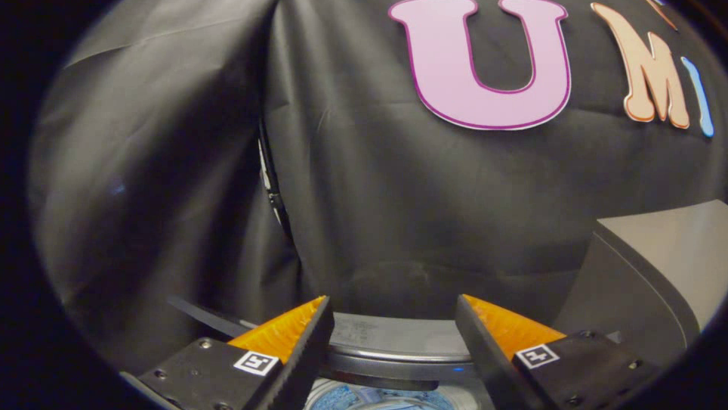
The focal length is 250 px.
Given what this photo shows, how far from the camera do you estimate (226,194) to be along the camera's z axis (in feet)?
1.12

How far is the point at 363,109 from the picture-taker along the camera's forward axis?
0.981 ft

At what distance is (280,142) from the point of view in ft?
1.12

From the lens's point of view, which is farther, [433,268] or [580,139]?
[433,268]

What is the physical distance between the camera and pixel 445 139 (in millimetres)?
279

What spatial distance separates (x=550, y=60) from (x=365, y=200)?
33.1 cm

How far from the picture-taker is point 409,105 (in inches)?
11.02

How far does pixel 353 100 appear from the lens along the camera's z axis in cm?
29.9

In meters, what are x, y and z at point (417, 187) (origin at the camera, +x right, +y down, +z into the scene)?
(0.069, -0.025, 0.311)

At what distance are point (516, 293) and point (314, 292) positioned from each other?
0.35m

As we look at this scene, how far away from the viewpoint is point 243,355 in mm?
70

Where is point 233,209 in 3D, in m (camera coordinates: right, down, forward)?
(-0.207, 0.010, 0.354)

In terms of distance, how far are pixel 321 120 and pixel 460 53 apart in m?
0.21

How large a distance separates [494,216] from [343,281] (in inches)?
10.70

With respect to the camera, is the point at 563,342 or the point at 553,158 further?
the point at 553,158

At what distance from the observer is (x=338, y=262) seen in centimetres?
39.3

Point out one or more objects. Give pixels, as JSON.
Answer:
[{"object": "grey slab", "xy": [663, 266]}, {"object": "washer", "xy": [399, 346]}]

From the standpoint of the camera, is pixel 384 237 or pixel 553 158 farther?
pixel 384 237
